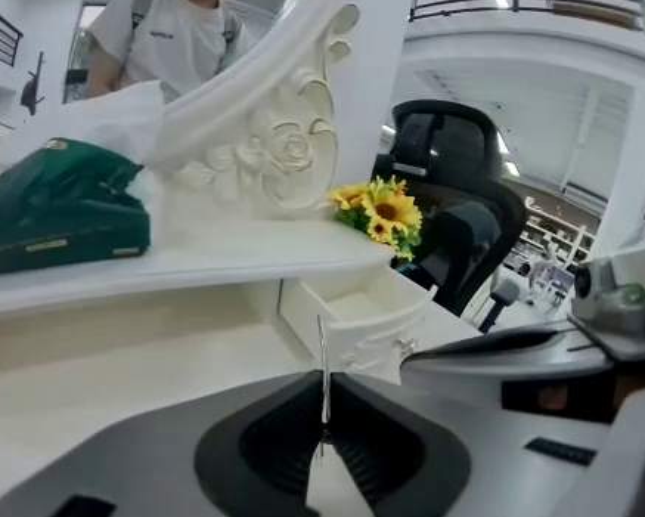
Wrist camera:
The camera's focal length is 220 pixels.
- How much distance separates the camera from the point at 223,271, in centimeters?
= 16.5
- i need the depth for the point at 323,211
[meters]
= 0.359
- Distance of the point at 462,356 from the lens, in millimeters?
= 98
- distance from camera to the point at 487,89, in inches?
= 79.5
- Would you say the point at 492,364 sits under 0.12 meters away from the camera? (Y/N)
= Y
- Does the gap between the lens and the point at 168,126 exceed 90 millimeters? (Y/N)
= Y
